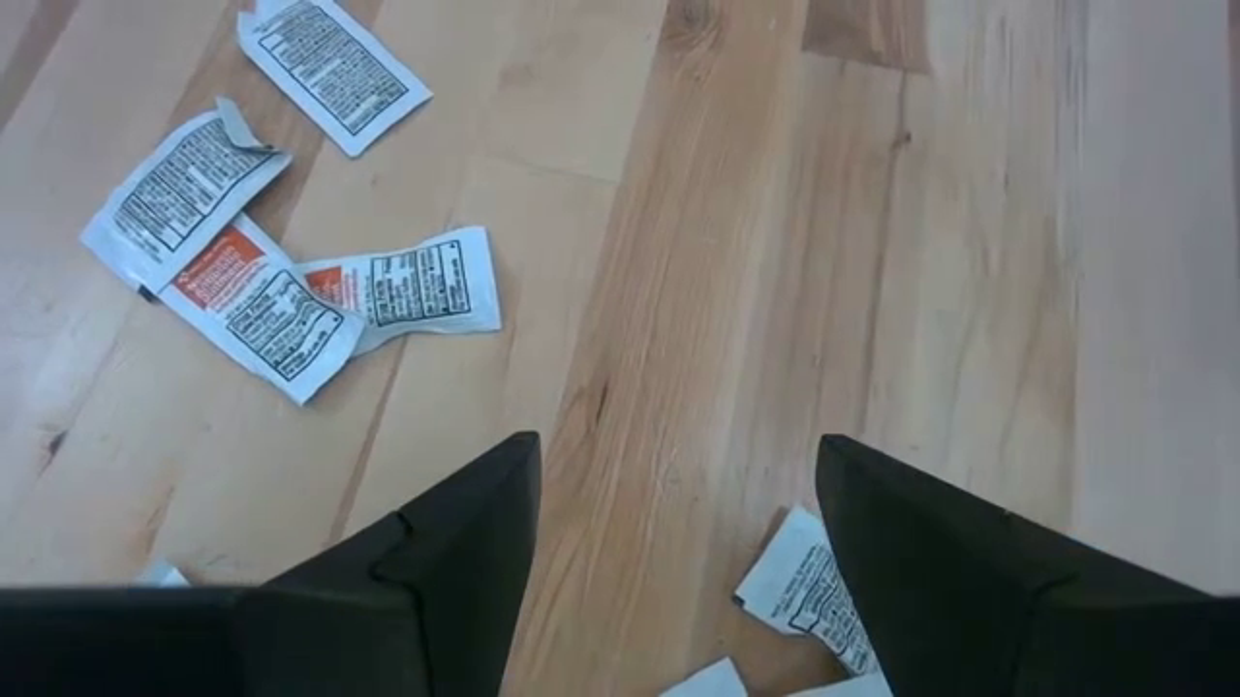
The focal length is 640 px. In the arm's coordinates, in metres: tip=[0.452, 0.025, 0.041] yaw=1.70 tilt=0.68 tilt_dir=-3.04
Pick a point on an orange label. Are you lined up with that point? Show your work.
Orange label: pixel (208, 279)
Spot straight below the gripper: (659, 487)
Gap right in the picture ≈ -0.118 m
Gap up in the picture ≈ 0.052 m
Picture right, in the arm's axes = (cos(yaw), sin(yaw)) = (cos(1.70), sin(1.70)) = (-0.129, 0.992)
Picture up, in the arm's axes = (-sin(yaw), cos(yaw)) = (-0.992, -0.129)
Move = gap right × picture right + gap up × picture up = -0.118 × (-0.129, 0.992) + 0.052 × (-0.992, -0.129) = (-0.036, -0.124) m
Target = tip + move = (0.452, 0.025) + (-0.036, -0.124) = (0.416, -0.099) m
Length of the move = √((-0.036)² + (-0.124)²) = 0.129 m
Lined up (within 0.02 m)? 0.129 ≥ 0.02, so no
